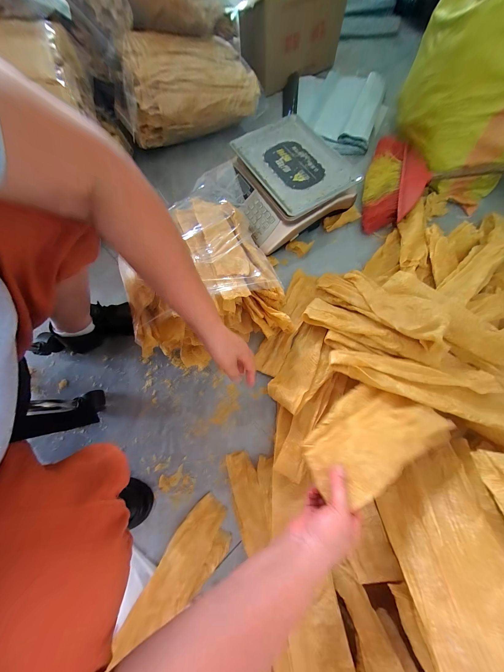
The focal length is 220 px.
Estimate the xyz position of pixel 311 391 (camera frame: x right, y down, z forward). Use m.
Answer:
(0.129, 0.120, 0.477)

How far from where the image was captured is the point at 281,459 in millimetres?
441

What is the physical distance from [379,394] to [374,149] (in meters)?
0.860

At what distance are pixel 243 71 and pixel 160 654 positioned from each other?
1216 millimetres

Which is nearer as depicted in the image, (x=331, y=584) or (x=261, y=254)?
(x=331, y=584)

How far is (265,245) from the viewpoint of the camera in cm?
64.3

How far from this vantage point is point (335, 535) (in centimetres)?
24.5

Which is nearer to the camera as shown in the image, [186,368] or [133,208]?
[133,208]

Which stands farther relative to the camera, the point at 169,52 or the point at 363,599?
the point at 169,52

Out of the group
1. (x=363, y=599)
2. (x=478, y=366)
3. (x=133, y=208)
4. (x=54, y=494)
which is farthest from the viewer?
(x=478, y=366)

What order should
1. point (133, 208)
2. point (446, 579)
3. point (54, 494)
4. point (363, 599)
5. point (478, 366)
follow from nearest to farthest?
point (54, 494) → point (133, 208) → point (446, 579) → point (363, 599) → point (478, 366)

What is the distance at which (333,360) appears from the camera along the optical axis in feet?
1.486

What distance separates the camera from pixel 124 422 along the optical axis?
1.802 feet

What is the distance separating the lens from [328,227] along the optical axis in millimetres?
678

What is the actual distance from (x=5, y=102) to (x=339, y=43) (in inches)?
60.93

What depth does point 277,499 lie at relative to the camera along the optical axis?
420 millimetres

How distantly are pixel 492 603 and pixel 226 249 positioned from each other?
66.1 cm

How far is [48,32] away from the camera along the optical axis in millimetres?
472

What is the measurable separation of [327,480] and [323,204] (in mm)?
656

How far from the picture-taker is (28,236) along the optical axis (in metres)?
0.255

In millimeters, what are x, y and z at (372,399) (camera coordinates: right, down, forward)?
(229, 122, 419)

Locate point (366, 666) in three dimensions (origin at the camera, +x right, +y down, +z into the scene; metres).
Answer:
(0.151, 0.439, 0.292)

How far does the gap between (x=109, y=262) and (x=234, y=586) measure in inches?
32.17
